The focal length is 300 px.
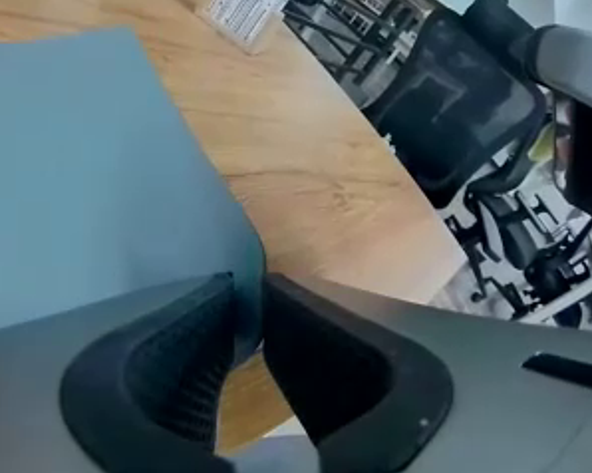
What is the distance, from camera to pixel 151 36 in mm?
219

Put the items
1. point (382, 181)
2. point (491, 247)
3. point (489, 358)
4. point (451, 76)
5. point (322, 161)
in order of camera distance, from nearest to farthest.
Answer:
point (489, 358) → point (322, 161) → point (382, 181) → point (491, 247) → point (451, 76)

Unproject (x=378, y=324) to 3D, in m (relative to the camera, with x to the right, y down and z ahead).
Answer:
(0.022, 0.024, 0.084)

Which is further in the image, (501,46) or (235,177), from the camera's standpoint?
(501,46)

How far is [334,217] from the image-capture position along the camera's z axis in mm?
247

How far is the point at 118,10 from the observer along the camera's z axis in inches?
8.10

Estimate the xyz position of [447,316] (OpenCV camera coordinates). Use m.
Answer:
(0.042, 0.024, 0.085)

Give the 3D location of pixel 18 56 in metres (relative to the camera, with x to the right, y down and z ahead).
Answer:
(-0.169, -0.097, 0.112)

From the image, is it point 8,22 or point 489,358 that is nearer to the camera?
point 489,358

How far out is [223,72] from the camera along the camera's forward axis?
259 millimetres

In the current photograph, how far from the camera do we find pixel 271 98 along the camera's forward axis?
28.6 cm

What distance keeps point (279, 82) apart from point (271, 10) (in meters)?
0.089

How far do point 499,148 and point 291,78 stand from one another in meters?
1.028

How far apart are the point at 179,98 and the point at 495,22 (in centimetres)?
111.8

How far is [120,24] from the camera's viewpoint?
19.8 centimetres

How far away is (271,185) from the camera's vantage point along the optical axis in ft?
0.725

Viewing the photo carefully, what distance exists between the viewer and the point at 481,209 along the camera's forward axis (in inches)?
35.76

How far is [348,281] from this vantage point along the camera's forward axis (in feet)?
0.726

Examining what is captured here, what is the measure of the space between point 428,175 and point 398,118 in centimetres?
25.2

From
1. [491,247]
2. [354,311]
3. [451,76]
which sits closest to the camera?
[354,311]

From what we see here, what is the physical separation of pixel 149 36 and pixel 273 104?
143 millimetres

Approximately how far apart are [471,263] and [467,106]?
138.5 cm

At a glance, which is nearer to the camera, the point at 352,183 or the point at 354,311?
the point at 354,311
